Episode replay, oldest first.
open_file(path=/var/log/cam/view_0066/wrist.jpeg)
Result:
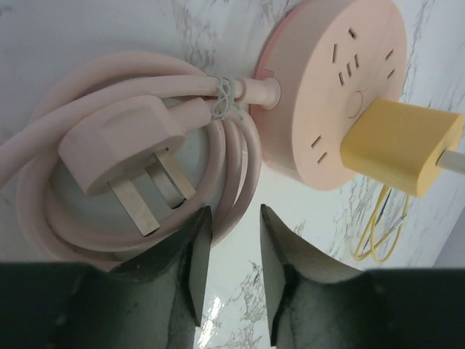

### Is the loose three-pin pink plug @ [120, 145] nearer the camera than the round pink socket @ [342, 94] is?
Yep

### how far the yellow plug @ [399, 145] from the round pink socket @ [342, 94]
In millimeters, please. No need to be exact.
35 millimetres

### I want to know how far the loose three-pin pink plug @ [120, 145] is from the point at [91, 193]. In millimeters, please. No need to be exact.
19 millimetres

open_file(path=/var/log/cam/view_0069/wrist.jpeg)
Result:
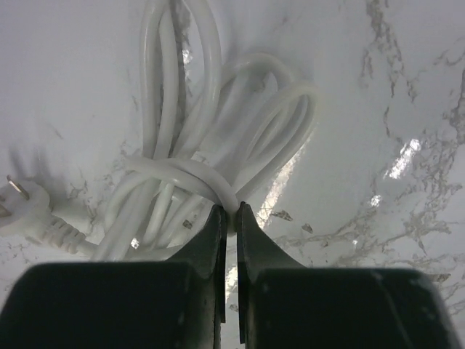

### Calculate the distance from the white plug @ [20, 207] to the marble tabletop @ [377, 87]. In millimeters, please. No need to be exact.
214 millimetres

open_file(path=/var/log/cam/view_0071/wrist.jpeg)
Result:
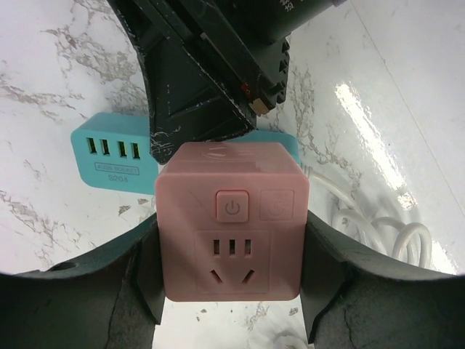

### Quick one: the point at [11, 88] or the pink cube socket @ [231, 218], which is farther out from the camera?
The point at [11, 88]

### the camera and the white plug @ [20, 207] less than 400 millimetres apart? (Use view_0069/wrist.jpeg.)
Yep

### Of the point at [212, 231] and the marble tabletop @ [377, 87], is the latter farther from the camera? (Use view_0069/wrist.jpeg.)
Yep

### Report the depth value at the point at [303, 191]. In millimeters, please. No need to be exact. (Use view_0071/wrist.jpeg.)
105 millimetres

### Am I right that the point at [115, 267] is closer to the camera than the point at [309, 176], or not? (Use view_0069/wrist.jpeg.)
Yep

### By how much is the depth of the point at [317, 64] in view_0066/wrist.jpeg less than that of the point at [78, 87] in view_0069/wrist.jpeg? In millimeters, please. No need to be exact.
32 millimetres

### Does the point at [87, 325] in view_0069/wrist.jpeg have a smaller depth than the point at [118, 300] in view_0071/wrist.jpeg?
Yep

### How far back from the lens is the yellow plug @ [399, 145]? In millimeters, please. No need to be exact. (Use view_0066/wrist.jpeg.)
128 millimetres

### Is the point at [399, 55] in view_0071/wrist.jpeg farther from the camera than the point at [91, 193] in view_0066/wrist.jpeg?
Yep

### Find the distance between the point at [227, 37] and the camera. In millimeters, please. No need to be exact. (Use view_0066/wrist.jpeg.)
119 millimetres

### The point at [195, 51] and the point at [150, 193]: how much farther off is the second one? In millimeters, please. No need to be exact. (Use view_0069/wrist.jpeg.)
22 millimetres

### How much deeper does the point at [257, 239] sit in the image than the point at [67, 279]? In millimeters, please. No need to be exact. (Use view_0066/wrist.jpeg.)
157 millimetres

